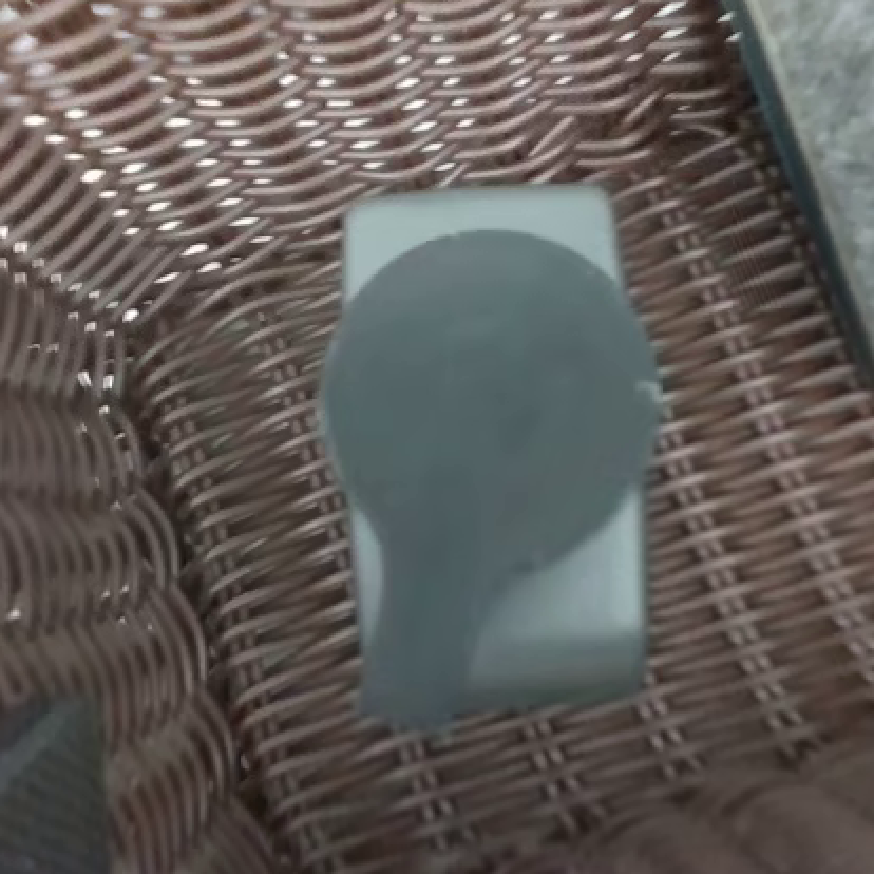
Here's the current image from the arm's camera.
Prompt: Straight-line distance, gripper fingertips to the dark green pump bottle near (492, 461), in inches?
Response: 1.0

